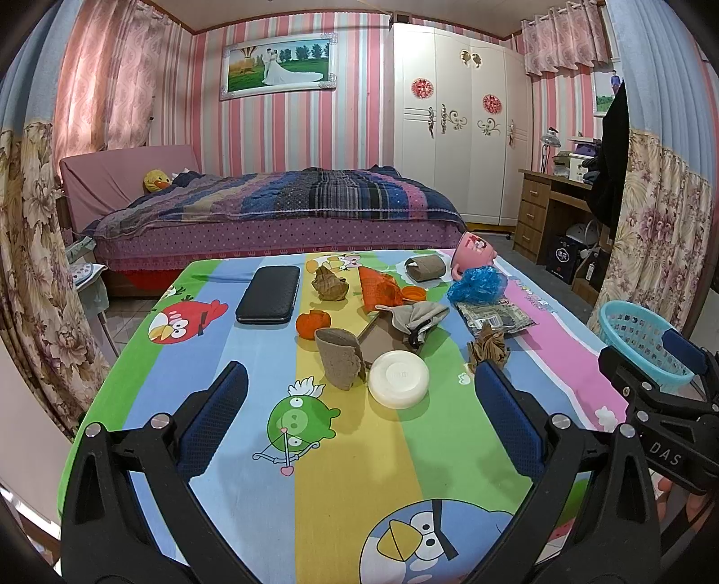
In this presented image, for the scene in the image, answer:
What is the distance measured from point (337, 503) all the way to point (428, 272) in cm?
38.4

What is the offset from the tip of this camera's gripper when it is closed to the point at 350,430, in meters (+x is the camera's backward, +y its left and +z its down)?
(-0.092, 0.007, 0.093)

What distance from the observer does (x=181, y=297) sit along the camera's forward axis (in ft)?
1.37

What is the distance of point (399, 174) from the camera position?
2.31 meters

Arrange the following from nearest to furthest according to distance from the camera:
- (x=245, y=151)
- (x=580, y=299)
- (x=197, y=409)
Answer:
(x=197, y=409) < (x=580, y=299) < (x=245, y=151)

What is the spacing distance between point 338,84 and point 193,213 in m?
2.37

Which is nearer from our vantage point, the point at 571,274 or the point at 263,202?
the point at 263,202

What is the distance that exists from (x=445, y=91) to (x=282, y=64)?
5.848 feet

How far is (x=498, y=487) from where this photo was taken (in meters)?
0.16

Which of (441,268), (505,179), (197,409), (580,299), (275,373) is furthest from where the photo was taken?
(505,179)

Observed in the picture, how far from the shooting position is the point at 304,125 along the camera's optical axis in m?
2.66

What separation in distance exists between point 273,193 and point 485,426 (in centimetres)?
126.6

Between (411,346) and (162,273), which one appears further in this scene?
(162,273)

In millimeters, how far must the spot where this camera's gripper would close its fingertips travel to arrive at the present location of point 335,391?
152

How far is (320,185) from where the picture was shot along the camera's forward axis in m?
1.27

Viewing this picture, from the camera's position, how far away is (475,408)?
23.9 centimetres

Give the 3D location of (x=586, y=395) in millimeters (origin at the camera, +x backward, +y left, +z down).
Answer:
(-225, -267, 130)

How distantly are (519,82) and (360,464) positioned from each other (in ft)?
11.20

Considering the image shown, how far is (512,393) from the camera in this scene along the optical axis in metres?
0.08

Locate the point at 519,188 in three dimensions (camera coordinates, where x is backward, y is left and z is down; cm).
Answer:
(-252.3, -173.1, -105.6)

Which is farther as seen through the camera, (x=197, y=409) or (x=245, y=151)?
(x=245, y=151)

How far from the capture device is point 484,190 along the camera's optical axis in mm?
2526

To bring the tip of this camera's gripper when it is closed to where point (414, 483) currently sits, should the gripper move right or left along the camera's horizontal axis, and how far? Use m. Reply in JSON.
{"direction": "right", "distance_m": 0.043}

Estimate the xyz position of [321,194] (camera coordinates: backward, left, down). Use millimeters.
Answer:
(-1202, 169, -414)

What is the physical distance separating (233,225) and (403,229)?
767 mm

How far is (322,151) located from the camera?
9.237ft

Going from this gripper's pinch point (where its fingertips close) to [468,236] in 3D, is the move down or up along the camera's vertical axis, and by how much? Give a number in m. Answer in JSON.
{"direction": "up", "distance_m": 0.126}
